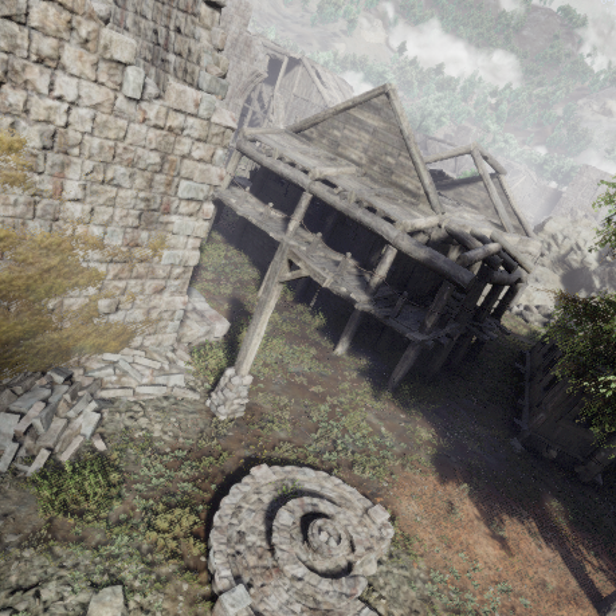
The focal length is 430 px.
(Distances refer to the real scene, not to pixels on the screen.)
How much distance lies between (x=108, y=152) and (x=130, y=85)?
1229 millimetres

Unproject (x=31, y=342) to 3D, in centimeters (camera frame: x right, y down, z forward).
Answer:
(-586, 78, 915)

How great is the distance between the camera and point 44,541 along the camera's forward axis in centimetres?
676

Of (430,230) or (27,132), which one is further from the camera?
(430,230)

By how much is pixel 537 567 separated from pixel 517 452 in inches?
185

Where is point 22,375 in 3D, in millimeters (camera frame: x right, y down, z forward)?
(-6177, 1485, 9260)

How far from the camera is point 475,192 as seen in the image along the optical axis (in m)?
28.8

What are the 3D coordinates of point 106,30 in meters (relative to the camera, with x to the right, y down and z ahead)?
(-3.18, -4.35, 7.30)

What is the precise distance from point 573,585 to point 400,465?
4.81m

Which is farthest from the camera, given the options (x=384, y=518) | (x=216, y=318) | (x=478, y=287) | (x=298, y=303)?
(x=298, y=303)

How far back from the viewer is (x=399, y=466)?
1141cm

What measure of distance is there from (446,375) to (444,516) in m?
8.03

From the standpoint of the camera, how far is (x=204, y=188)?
33.0ft

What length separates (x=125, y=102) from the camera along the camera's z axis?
26.5 ft

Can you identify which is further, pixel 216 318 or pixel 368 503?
pixel 216 318

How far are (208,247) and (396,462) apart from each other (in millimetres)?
13759

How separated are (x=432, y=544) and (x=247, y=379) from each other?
5806 mm

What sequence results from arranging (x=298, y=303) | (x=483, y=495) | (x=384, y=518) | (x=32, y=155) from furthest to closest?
(x=298, y=303), (x=483, y=495), (x=384, y=518), (x=32, y=155)

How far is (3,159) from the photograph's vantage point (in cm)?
724

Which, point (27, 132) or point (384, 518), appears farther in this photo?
point (384, 518)

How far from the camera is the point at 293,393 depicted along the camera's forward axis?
1282 cm

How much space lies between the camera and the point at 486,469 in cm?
1263

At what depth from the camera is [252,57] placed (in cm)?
3230
